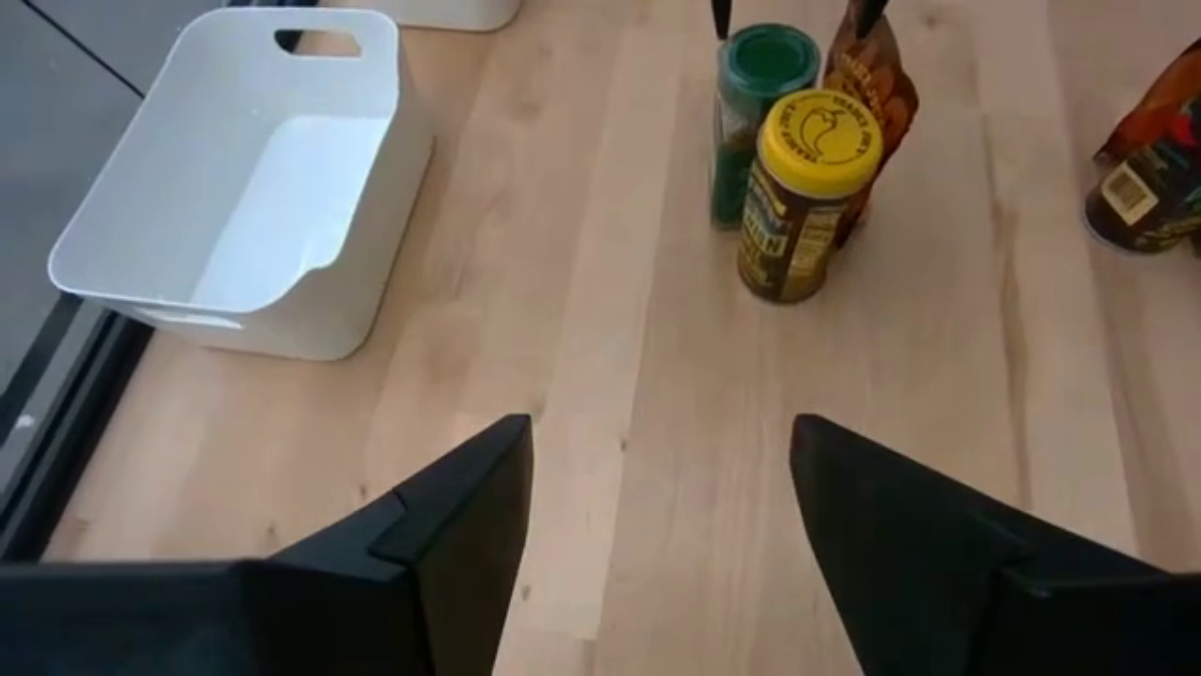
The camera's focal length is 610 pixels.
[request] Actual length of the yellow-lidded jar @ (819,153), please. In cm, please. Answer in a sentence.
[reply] A ruler laid along the yellow-lidded jar @ (819,153) would read about 10.6 centimetres.
